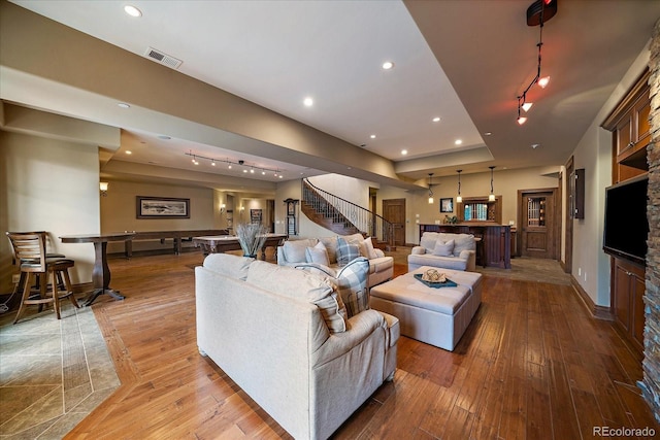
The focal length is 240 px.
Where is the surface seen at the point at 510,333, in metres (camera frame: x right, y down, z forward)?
(2.12, 1.33, 2.86)

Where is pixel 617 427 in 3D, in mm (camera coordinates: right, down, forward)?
(1885, 1361, 1603)

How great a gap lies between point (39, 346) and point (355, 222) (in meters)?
8.82

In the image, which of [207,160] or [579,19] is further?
[207,160]

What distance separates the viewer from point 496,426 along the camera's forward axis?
1.60 meters

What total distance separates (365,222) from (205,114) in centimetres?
787

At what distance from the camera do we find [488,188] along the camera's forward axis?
832 cm

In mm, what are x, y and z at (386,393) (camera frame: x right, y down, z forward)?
(439, 1352, 1905)

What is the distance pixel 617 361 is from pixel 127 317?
5.58 metres

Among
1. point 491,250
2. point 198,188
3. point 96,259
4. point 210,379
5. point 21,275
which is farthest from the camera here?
point 198,188

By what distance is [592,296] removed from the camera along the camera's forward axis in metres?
3.46

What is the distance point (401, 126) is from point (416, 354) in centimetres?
369

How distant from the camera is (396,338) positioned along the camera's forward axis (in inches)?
78.4

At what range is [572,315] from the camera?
3332mm

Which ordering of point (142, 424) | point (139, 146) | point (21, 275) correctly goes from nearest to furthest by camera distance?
point (142, 424)
point (21, 275)
point (139, 146)

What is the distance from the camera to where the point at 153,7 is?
6.27 ft

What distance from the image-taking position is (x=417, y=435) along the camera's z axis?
153 cm

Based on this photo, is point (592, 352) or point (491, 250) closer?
point (592, 352)

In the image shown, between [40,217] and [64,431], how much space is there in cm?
422

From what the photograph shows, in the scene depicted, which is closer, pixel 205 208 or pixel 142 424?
pixel 142 424

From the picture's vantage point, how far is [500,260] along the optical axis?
6.42 meters

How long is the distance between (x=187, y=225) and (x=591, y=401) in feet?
36.2

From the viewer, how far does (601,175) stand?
3250mm
